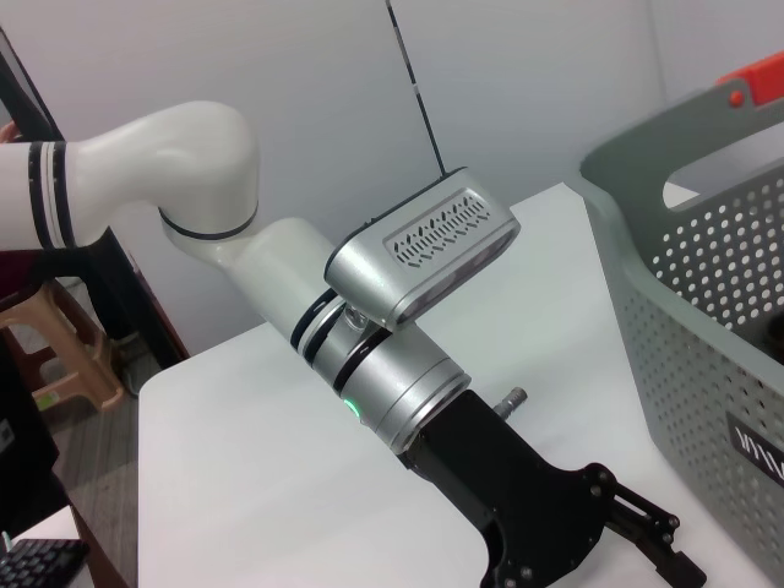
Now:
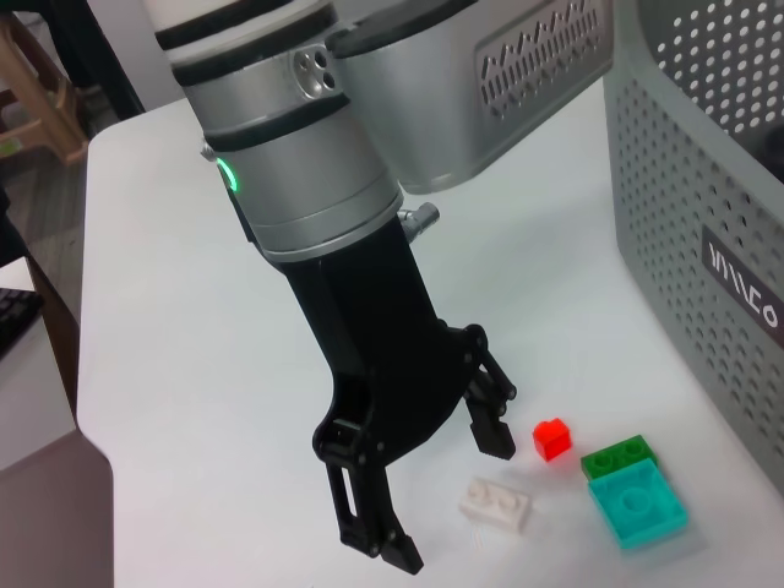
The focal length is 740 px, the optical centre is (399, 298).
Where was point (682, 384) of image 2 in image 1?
[740, 568]
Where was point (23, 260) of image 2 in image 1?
[68, 508]
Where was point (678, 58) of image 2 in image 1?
[672, 267]
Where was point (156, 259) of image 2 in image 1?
[209, 493]
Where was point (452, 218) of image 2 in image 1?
hidden
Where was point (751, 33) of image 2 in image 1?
[734, 239]
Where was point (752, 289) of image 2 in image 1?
[782, 464]
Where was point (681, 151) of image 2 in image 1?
[692, 348]
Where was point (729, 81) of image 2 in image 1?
[723, 281]
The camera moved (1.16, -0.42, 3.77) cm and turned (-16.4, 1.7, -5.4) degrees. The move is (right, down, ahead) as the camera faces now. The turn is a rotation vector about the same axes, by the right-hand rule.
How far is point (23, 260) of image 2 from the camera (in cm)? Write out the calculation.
In image 1: (68, 508)
Lens distortion: small
Corrected for the turn = (68, 508) rotated by (16.4, -1.7, 5.4) degrees = (44, 260)
Shift in x = 44 - 23 = 21 px
Pixels from centre = 44 - 399 = -355 px
Depth = (focal length · move right - pixels from centre · move ahead) / shift = (740 · 1.16 - (-355) · 3.77) / 21 = (858.4 - (-1338.35)) / 21 = 2196.75 / 21 = 104.6 cm
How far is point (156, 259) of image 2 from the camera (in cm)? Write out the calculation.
In image 1: (209, 493)
Lens distortion: small
Corrected for the turn = (209, 493) rotated by (16.4, -1.7, 5.4) degrees = (184, 259)
Shift in x = 184 - 156 = 28 px
Pixels from centre = 184 - 399 = -215 px
Depth = (focal length · move right - pixels from centre · move ahead) / shift = (740 · 1.16 - (-215) · 3.77) / 28 = (858.4 - (-810.55)) / 28 = 1668.95 / 28 = 59.6 cm
